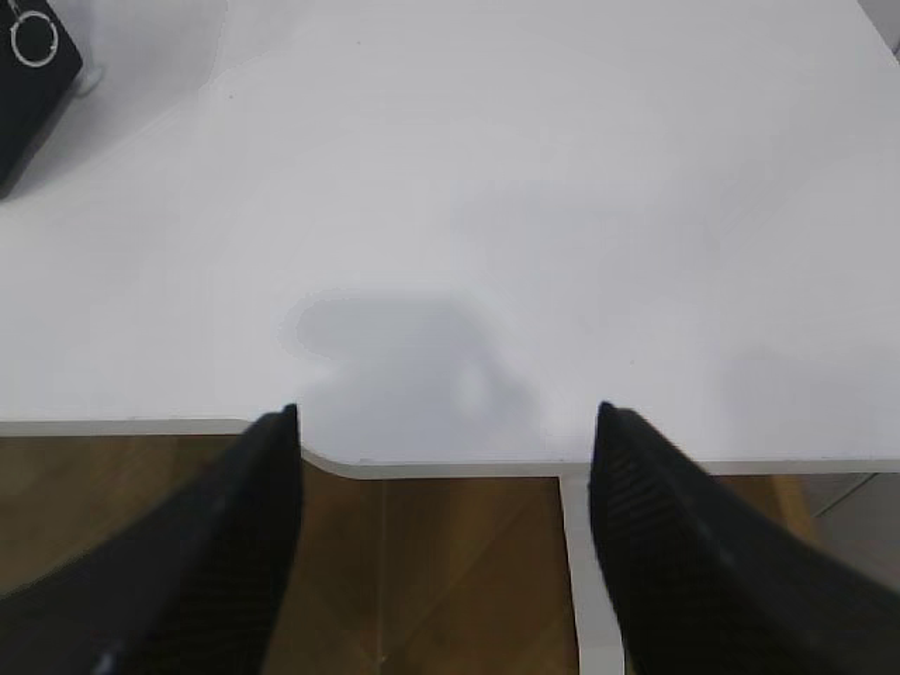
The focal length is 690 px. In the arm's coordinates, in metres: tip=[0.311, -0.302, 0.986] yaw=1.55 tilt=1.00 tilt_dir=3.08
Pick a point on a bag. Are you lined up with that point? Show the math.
Bag: at (38, 55)
Going straight down, the gripper lands at: (410, 632)
Gap right in the image ≈ -0.228 m
Gap up in the image ≈ 0.311 m
Image right, in the arm's axes = (cos(yaw), sin(yaw)) = (cos(1.55), sin(1.55)) = (0.021, 1.000)
Image up, in the arm's axes = (-sin(yaw), cos(yaw)) = (-1.000, 0.021)
Move = gap right · image right + gap up · image up = -0.228 · (0.021, 1.000) + 0.311 · (-1.000, 0.021) = (-0.316, -0.221) m
Goal = tip + move = (0.311, -0.302) + (-0.316, -0.221) = (-0.005, -0.523) m
Length of the move = √((-0.316)² + (-0.221)²) = 0.386 m
Lined up (within 0.02 m)? 0.386 ≥ 0.02, so no
